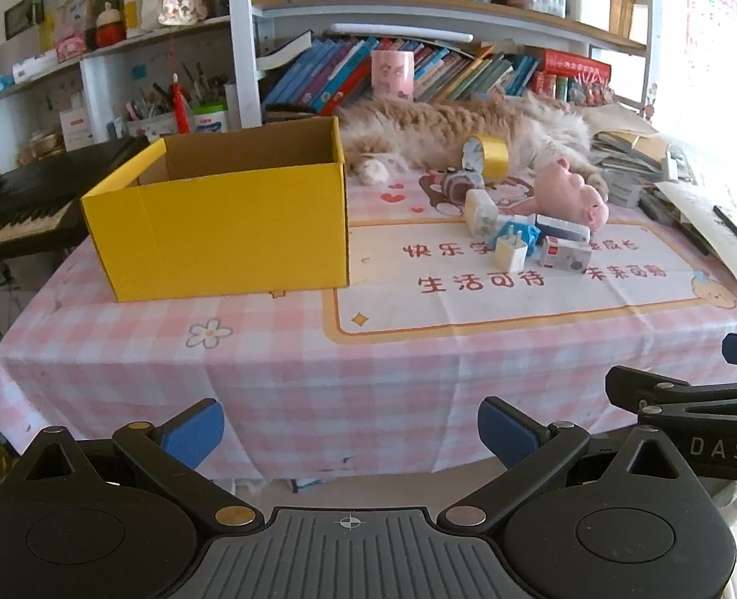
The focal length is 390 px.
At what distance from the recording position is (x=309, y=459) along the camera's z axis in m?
0.369

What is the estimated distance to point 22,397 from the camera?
30.0 cm

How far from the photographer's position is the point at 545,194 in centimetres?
46.1

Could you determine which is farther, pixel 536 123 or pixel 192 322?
pixel 536 123

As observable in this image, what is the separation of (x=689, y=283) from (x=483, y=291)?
30.3cm

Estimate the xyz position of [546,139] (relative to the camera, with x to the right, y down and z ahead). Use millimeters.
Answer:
(320, -285, 610)

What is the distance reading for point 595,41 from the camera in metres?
0.712

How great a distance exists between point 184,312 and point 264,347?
95 millimetres

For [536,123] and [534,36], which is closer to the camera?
[536,123]

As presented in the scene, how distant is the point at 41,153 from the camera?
0.765 meters

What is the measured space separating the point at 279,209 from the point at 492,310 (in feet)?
0.653

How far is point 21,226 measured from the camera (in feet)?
1.655

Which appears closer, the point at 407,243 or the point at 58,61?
the point at 407,243

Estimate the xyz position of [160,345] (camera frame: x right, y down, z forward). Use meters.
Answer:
(-0.173, 0.038, 0.294)

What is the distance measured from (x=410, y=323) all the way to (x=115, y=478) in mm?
263

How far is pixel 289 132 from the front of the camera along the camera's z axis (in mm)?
451

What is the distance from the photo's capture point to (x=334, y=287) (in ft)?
1.174
